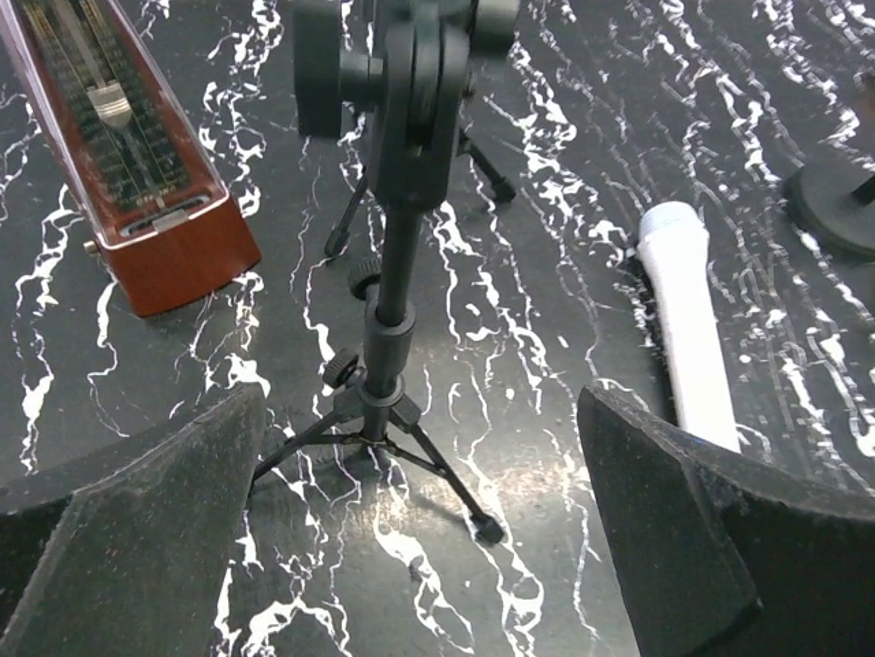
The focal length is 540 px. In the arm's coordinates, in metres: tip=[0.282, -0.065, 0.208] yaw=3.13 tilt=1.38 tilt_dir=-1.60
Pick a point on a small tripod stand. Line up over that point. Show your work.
Small tripod stand: pixel (417, 99)
Spot straight below the gripper: (380, 518)
Error right in the picture: about -0.009 m, after correcting for the viewing angle (in raw pixels, the point is right of the landing spot)
Error up in the picture: about 0.036 m
Picture right, in the arm's axes = (cos(yaw), sin(yaw)) = (cos(3.13), sin(3.13)) = (-1.000, 0.012)
Picture up, in the arm's axes = (-sin(yaw), cos(yaw)) = (-0.012, -1.000)
Move = error right * picture right + error up * picture up = -0.009 * (-1.000, 0.012) + 0.036 * (-0.012, -1.000) = (0.009, -0.036) m
Goal = tip + move = (0.282, -0.065) + (0.009, -0.036) = (0.291, -0.101) m
Length of the move = sqrt(0.009^2 + (-0.036)^2) = 0.037 m
Lined up to begin with (within 0.02 m)? 0.037 >= 0.02, so no
